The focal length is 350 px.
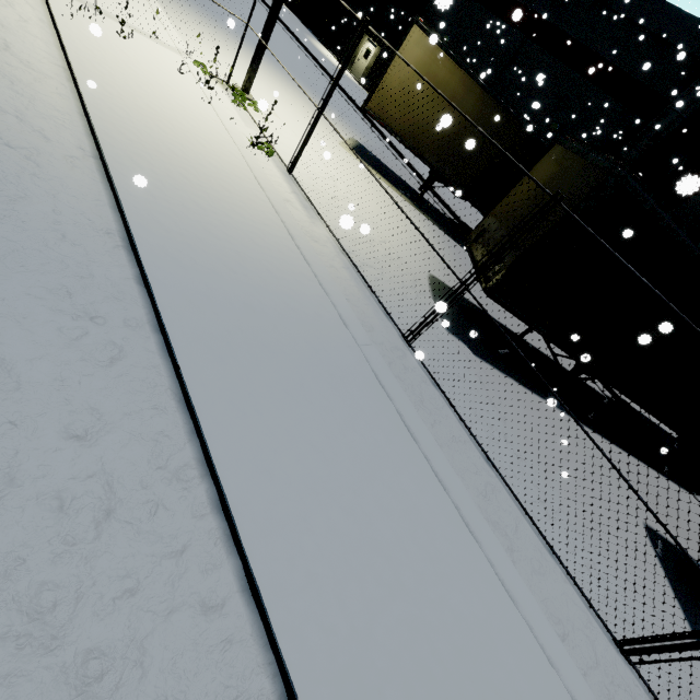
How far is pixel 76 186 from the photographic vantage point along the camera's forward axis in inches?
160

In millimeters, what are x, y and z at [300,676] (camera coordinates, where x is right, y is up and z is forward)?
(-331, -2170, 2326)

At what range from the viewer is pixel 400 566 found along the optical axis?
3.26 meters

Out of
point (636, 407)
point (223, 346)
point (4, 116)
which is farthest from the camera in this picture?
point (636, 407)

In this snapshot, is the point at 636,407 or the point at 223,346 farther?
the point at 636,407

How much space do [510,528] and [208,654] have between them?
13.1 feet

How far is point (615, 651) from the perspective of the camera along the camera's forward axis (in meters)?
4.44

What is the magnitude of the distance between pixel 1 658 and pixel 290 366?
9.33 feet

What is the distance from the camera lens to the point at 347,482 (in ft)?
11.4

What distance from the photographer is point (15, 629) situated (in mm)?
1874

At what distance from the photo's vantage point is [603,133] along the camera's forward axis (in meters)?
17.6

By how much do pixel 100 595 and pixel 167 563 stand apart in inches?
15.3

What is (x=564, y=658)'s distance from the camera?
365 cm

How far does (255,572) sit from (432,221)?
44.5 feet

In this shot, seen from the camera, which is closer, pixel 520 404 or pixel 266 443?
pixel 266 443

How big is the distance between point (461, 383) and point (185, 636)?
17.8ft

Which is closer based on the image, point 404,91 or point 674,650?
point 674,650

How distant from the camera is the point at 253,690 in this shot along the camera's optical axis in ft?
7.40

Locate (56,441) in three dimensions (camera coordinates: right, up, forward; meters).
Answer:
(-2.08, -0.65, 2.48)

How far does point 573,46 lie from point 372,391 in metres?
24.0

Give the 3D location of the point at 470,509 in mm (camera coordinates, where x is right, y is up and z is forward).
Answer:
(1462, -1925, 4234)

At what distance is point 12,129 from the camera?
4.05 metres

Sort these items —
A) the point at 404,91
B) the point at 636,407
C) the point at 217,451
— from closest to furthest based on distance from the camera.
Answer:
1. the point at 217,451
2. the point at 404,91
3. the point at 636,407
